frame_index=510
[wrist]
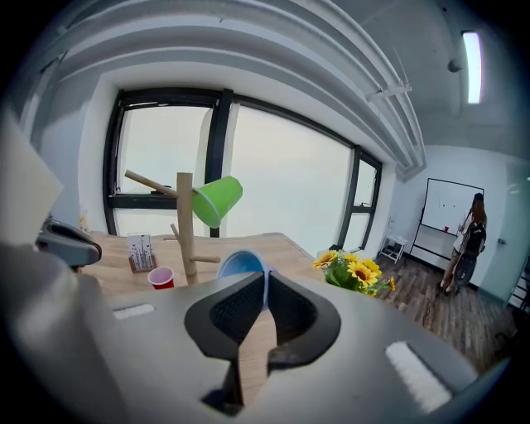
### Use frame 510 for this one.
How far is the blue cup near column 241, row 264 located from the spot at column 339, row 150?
1.752 m

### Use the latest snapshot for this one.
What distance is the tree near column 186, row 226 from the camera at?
0.157 m

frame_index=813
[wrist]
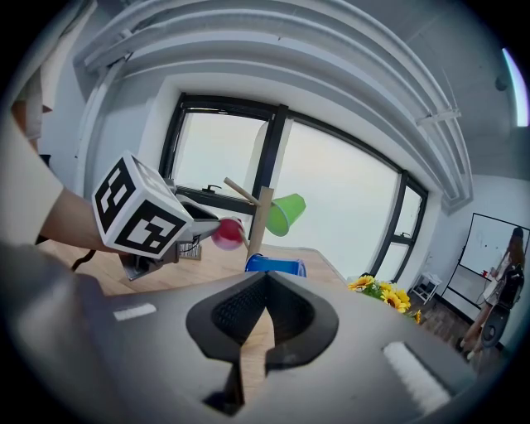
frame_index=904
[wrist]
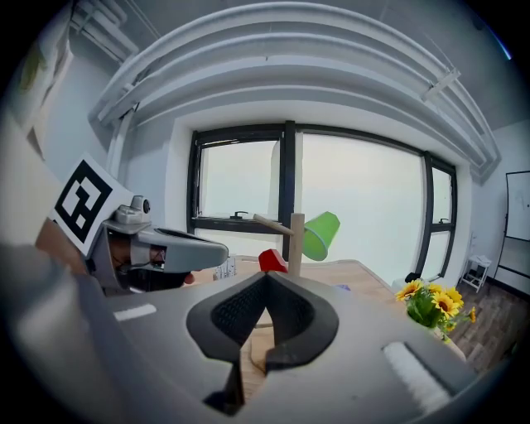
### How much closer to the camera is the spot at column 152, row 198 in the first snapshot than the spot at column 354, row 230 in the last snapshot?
0.254 m

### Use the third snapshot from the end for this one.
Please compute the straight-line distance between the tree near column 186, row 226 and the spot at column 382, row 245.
3.040 m

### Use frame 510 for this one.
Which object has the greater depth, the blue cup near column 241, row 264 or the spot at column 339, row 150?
the spot at column 339, row 150

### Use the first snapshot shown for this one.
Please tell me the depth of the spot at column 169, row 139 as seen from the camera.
0.745 m

